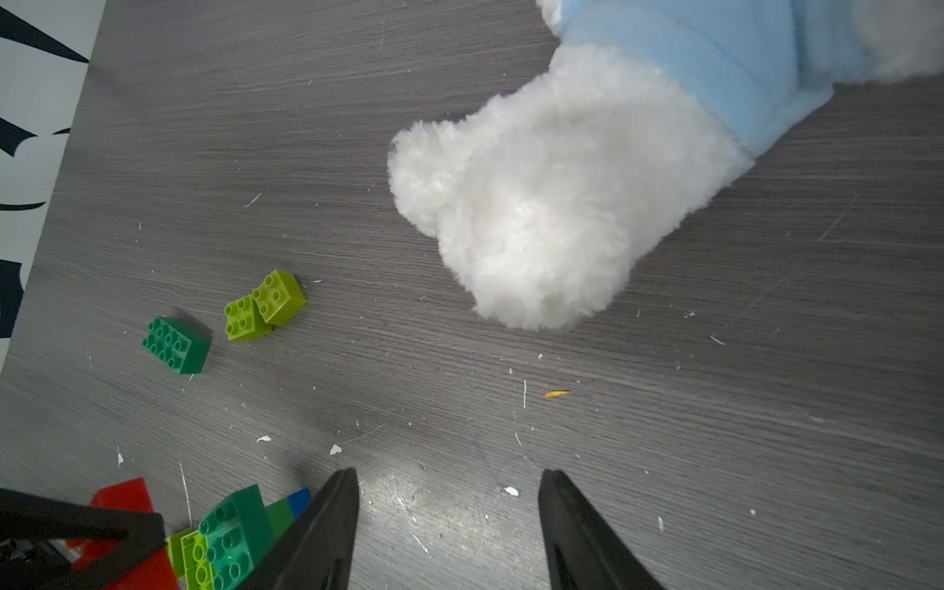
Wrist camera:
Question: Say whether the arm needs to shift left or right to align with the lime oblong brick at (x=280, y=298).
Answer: Left.

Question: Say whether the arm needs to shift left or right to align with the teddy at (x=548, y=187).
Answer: Right.

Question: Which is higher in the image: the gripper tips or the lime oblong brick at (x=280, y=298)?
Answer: The lime oblong brick at (x=280, y=298).

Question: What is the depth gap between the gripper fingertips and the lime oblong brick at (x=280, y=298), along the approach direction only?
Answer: 18.0 centimetres.

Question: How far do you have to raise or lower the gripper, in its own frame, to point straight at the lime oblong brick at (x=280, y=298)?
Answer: Down 3.4 centimetres.

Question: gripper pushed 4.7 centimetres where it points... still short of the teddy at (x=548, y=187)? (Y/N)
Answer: N.

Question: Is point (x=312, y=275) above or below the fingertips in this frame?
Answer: Above.

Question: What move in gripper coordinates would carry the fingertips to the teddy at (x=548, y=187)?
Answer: Right 2.4 centimetres; up 7.3 centimetres; forward 2.6 centimetres.

